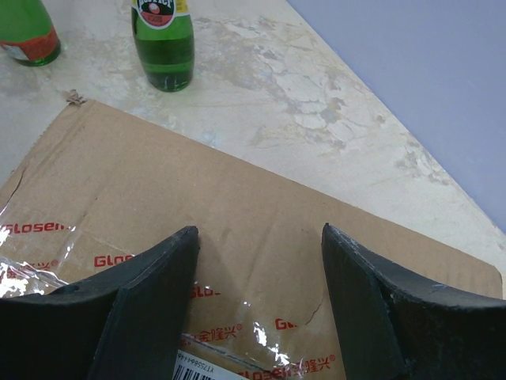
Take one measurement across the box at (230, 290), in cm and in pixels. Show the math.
True size ≈ 9.2 cm
Edge pixels: (203, 357), (278, 176)
Apparent size = √((278 - 203)² + (357 - 176)²) = 196 px
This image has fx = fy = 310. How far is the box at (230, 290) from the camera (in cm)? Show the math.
Distance = focal length · true size / apparent size = 310 · 9.2 / 196 = 14.6 cm
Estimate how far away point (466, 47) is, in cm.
33.2
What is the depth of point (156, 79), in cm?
38.3
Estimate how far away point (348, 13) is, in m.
0.428
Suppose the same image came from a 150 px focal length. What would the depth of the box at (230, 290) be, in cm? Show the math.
Distance = focal length · true size / apparent size = 150 · 9.2 / 196 = 7.0 cm
